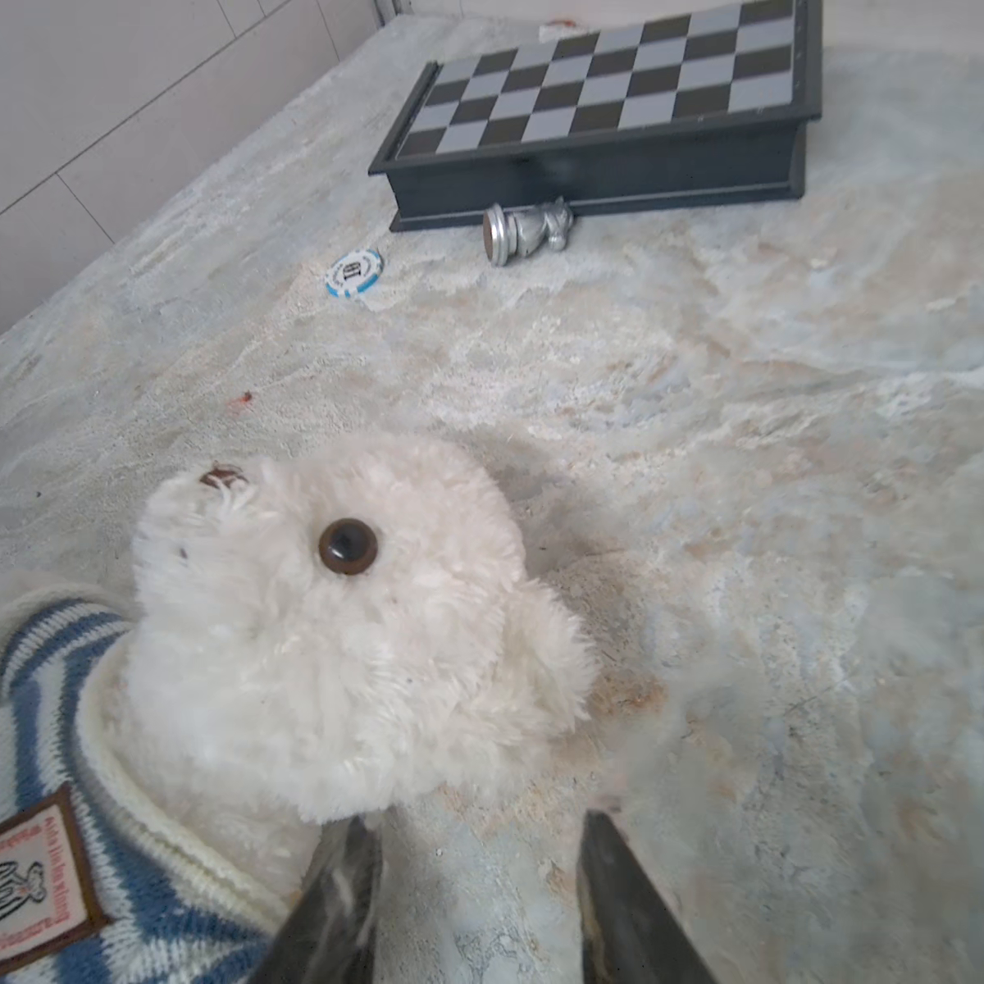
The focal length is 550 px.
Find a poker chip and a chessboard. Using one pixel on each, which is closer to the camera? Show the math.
Poker chip: at (357, 271), depth ≈ 36.5 cm
Chessboard: at (657, 114), depth ≈ 29.7 cm
Depths: 29.7 < 36.5
Closer: chessboard
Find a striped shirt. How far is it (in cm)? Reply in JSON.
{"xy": [165, 937], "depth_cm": 12.5}
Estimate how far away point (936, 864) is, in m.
0.15
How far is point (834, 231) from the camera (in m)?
0.27
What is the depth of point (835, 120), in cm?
31.2
